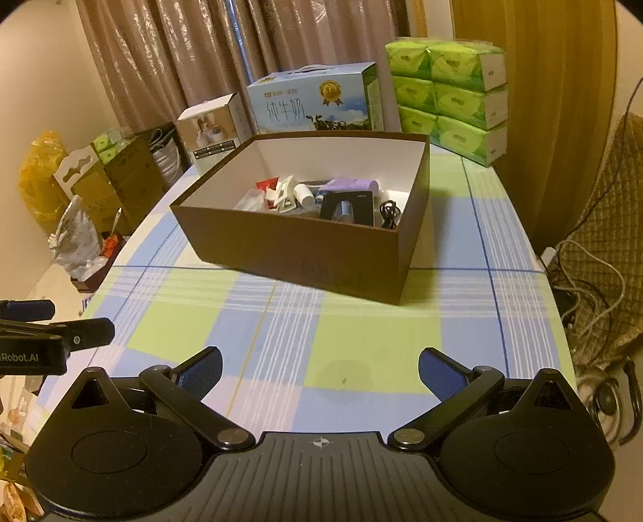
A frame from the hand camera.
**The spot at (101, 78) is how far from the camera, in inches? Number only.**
48.3

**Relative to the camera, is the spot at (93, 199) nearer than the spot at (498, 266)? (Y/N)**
N

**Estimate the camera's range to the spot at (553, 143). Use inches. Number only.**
22.6

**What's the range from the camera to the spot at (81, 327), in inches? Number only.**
5.7

